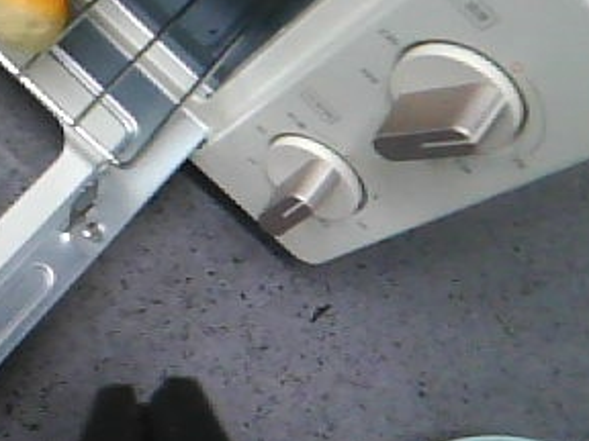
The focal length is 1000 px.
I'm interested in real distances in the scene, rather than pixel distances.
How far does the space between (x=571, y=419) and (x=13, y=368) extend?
0.247 metres

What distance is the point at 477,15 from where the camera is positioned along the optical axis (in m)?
0.248

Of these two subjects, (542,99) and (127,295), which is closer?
(542,99)

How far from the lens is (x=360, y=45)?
10.88 inches

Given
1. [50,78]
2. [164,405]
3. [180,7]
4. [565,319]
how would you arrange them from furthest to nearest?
[565,319], [180,7], [50,78], [164,405]

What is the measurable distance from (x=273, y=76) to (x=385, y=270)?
0.143m

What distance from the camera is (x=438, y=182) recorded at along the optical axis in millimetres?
302

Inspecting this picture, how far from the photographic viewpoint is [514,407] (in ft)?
1.466

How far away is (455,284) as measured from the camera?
45.0 centimetres

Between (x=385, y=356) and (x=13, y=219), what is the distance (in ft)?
0.562

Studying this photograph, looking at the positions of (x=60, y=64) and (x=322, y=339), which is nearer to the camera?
(x=60, y=64)

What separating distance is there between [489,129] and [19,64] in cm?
14.7

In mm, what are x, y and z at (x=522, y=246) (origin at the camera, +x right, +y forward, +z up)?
(102, 474, -11)

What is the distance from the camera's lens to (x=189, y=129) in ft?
1.177

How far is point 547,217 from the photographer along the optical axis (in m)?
0.487

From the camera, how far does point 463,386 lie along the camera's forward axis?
1.433 ft

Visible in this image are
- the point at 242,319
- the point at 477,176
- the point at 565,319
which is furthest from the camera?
the point at 565,319

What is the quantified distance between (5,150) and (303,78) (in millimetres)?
130

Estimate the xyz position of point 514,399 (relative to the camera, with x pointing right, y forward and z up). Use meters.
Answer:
(0.092, 0.448, -0.076)

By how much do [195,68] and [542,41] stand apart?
152 millimetres

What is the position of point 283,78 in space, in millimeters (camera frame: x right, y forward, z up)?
(-3, 310, 44)

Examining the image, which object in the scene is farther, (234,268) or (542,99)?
(234,268)

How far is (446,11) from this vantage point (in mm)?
252
